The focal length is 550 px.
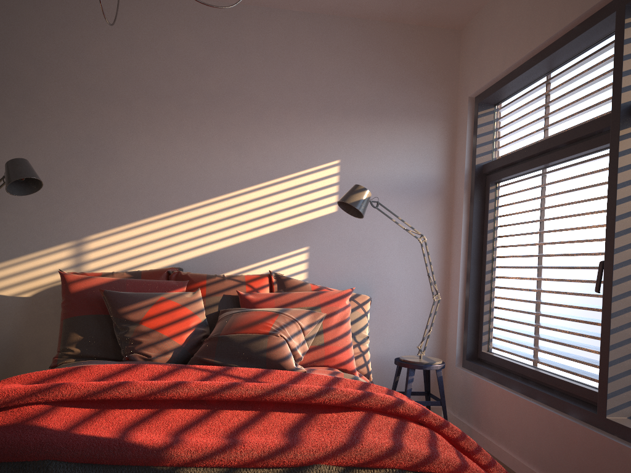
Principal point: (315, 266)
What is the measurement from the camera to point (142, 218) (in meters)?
3.78

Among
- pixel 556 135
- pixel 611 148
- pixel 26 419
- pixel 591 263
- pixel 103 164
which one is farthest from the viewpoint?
pixel 103 164

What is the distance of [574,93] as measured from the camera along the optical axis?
9.69 feet

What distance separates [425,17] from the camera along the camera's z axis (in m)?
3.93

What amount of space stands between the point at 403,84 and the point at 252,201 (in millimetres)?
1417

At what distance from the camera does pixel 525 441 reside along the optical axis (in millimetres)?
2938

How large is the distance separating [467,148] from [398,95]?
0.64 metres

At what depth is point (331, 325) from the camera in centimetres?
323

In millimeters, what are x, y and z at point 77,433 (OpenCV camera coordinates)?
(-731, 513, 1678)

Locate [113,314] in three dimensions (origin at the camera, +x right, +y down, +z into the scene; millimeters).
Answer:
(-1107, 263, 2992)

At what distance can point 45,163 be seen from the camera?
3.68m

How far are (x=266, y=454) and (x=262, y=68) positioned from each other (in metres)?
2.99

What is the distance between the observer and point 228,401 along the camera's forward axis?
1.97 meters

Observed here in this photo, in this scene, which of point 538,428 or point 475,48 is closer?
point 538,428

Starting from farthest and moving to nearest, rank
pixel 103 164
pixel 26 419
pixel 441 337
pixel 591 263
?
pixel 441 337, pixel 103 164, pixel 591 263, pixel 26 419

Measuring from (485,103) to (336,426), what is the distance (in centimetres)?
285

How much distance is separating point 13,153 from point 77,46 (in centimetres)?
85

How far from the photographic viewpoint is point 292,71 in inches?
155

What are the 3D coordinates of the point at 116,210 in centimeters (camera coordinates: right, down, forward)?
(-137, -38, 375)

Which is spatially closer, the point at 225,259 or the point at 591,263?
the point at 591,263

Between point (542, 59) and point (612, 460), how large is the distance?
6.94 ft

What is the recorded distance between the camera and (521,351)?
3.36 meters

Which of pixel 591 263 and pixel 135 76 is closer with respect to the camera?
pixel 591 263
